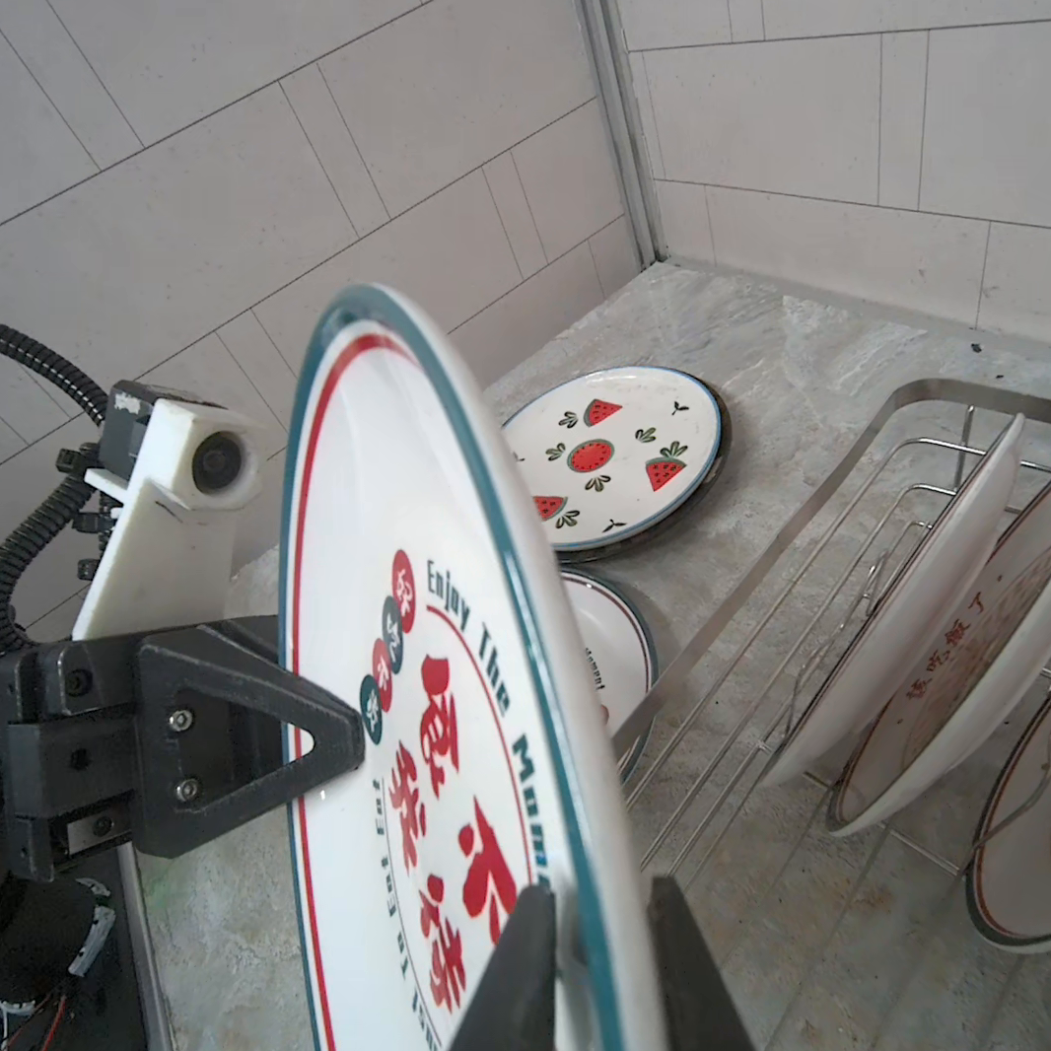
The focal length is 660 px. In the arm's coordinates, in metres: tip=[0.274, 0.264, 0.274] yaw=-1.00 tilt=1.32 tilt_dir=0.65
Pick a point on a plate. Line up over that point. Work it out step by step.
Plate: at (430, 629)
Spot straight below the gripper: below the picture
Offset right in the picture ~ -0.032 m
Offset up in the picture ~ 0.059 m
Picture right, in the arm's axes = (cos(yaw), sin(yaw)) = (cos(-1.00), sin(-1.00)) = (0.540, -0.841)
Picture up, in the arm's axes = (-sin(yaw), cos(yaw)) = (0.841, 0.540)
Move = offset right * picture right + offset up * picture up = -0.032 * (0.540, -0.841) + 0.059 * (0.841, 0.540) = (0.032, 0.059) m
Target = tip + move = (0.274, 0.264) + (0.032, 0.059) = (0.306, 0.323) m
Distance to move = sqrt(0.032**2 + 0.059**2) = 0.067 m
Lined up to begin with (within 0.02 m)? 0.067 >= 0.02, so no
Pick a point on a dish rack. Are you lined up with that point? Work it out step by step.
Dish rack: at (870, 986)
Spot straight below the gripper: below the picture
Offset right in the picture ~ 0.059 m
Offset up in the picture ~ 0.056 m
Picture right, in the arm's axes = (cos(yaw), sin(yaw)) = (cos(-1.00), sin(-1.00)) = (0.540, -0.841)
Picture up, in the arm's axes = (-sin(yaw), cos(yaw)) = (0.841, 0.540)
Move = offset right * picture right + offset up * picture up = 0.059 * (0.540, -0.841) + 0.056 * (0.841, 0.540) = (0.079, -0.019) m
Target = tip + move = (0.274, 0.264) + (0.079, -0.019) = (0.353, 0.245) m
Distance to move = sqrt(0.079**2 + (-0.019)**2) = 0.081 m
Lined up (within 0.02 m)? 0.081 >= 0.02, so no
